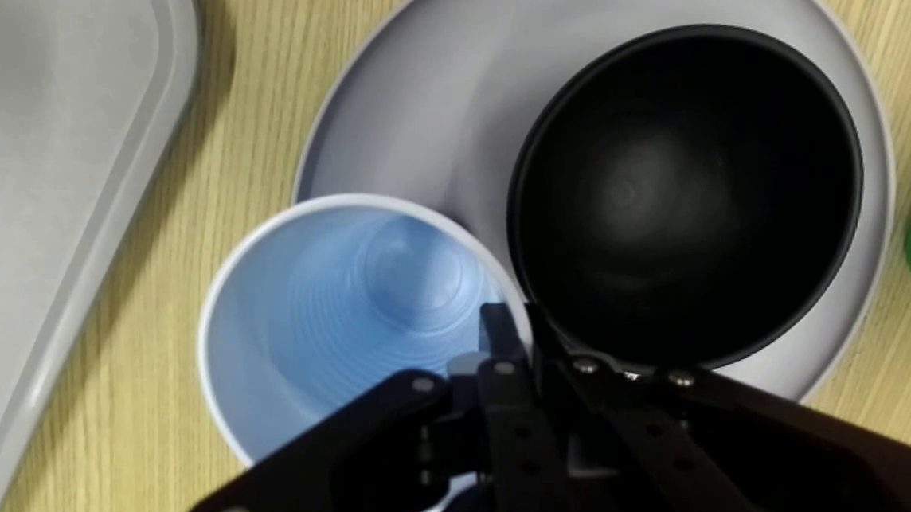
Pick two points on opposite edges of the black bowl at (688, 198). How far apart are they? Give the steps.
True span: about 12.1 cm
Edge pixels: (512, 182), (860, 207)
Span in pixels = sqrt((860 - 512)^2 + (207 - 182)^2) = 349 px
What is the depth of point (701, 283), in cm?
25.1
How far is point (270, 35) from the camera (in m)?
0.242
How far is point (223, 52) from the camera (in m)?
0.244
